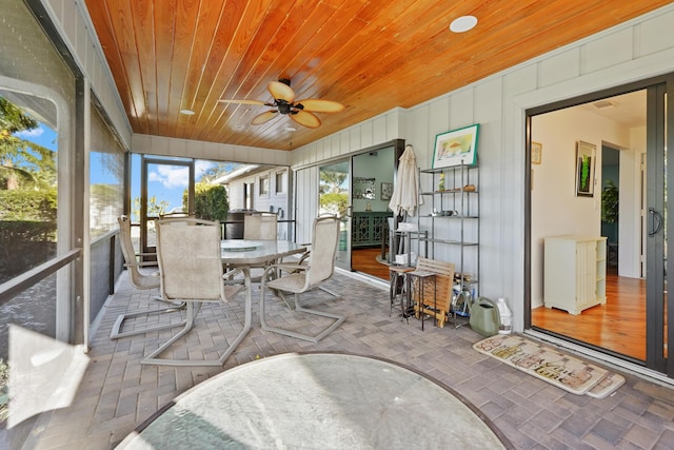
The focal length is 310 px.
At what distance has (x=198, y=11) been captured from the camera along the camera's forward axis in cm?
220

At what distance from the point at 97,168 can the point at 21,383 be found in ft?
7.47

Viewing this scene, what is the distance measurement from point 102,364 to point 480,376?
8.85ft

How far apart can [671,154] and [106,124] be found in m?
5.19

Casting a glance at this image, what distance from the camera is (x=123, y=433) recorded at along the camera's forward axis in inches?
60.7

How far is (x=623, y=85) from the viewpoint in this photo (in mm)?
2295

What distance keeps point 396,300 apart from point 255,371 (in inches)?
112

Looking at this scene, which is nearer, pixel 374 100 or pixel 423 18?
pixel 423 18

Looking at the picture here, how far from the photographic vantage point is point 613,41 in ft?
7.63

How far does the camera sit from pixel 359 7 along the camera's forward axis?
2.13 m

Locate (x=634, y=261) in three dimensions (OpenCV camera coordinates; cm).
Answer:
(492, 61, 507)

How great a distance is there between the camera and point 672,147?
2.07 meters

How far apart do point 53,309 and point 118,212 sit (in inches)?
138

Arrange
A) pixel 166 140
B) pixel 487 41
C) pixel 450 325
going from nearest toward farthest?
pixel 487 41 → pixel 450 325 → pixel 166 140

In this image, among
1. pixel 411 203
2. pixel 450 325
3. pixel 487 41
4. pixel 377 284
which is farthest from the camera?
pixel 377 284

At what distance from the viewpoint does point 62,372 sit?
205 cm

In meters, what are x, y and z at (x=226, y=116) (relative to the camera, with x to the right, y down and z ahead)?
(-1.68, -1.66, 4.68)

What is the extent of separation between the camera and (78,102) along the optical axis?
2295 millimetres

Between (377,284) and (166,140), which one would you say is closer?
(377,284)

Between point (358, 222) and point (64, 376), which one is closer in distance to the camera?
point (64, 376)

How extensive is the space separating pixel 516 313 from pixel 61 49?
413 cm

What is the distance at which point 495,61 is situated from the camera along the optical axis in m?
2.88

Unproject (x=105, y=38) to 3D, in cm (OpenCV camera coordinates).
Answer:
(-193, -156, 256)
